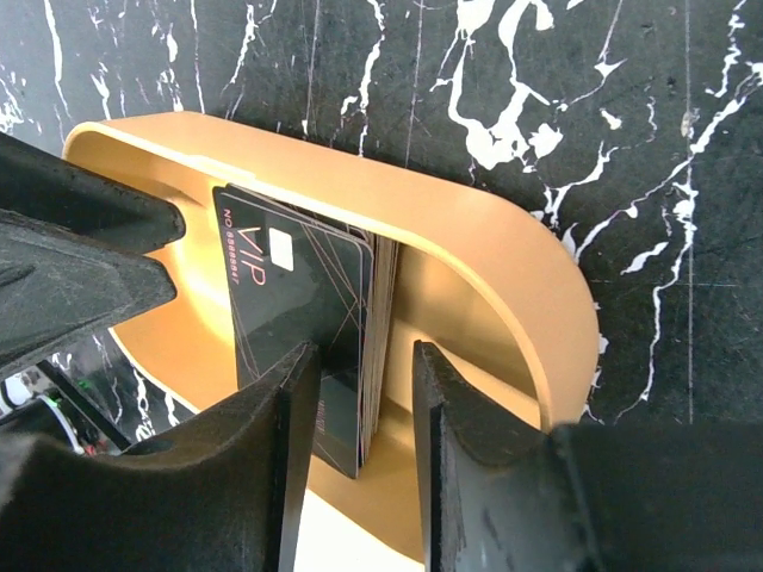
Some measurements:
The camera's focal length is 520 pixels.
**Question:** Tell me the gap between the fingertips and the tan oval tray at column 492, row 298.
a. 1.5 inches
b. 2.5 inches
**Answer:** b.

